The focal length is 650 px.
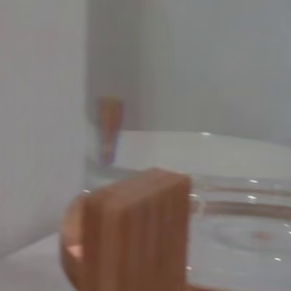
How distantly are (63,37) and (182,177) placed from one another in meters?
0.299

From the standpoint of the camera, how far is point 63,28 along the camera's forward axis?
461mm

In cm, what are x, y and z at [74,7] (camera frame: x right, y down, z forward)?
(-5.0, -9.9, 46.6)

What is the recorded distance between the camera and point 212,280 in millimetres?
201

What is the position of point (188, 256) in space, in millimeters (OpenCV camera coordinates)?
(14, 36, 209)

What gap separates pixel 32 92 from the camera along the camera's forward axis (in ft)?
1.482

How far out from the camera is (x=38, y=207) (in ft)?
1.581

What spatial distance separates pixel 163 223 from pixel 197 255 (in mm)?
36

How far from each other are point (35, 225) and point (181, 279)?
307mm

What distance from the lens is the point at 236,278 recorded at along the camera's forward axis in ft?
0.659

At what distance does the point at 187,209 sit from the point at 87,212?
3.3cm

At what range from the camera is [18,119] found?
1.468 feet

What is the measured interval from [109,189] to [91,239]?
0.014m

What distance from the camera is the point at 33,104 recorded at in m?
0.455

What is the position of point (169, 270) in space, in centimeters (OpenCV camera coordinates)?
(0.7, 3.6, 18.5)

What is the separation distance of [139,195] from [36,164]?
0.311m

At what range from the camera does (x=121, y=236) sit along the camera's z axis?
0.550 ft

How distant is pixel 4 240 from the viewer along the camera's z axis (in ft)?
1.516
